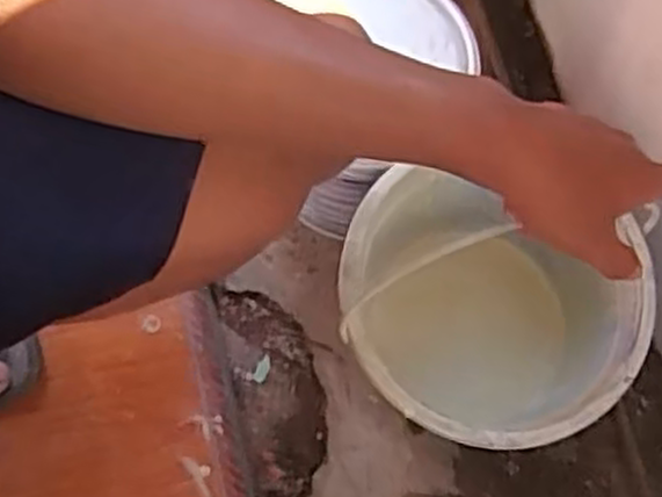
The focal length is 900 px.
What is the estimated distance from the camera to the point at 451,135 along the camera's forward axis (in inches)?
17.43

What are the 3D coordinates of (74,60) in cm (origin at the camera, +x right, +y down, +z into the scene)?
(-11.5, -8.4, 40.6)

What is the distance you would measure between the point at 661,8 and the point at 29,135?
0.446m

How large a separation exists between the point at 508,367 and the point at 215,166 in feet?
1.502

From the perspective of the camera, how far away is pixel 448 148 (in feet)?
1.469

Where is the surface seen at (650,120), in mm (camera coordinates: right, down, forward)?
(242, -97, 677)

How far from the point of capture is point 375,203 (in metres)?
0.659

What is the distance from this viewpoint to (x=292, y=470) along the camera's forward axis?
2.614 feet

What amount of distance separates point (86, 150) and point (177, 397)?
37.6 centimetres

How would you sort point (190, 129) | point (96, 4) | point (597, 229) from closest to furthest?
point (96, 4), point (190, 129), point (597, 229)

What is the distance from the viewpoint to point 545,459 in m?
0.782

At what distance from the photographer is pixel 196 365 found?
2.569 feet

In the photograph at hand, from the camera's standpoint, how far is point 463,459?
2.588 feet

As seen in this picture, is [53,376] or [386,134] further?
[53,376]

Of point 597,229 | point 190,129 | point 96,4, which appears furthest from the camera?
point 597,229

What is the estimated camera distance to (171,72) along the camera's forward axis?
1.362ft

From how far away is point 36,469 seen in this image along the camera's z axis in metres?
0.743

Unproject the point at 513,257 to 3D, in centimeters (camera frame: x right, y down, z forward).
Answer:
(16.6, 0.8, 82.0)

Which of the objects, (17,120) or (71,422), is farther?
(71,422)

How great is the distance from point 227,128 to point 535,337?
0.463m

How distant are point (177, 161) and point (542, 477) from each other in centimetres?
48.7

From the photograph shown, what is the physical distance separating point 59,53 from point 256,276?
1.498 feet
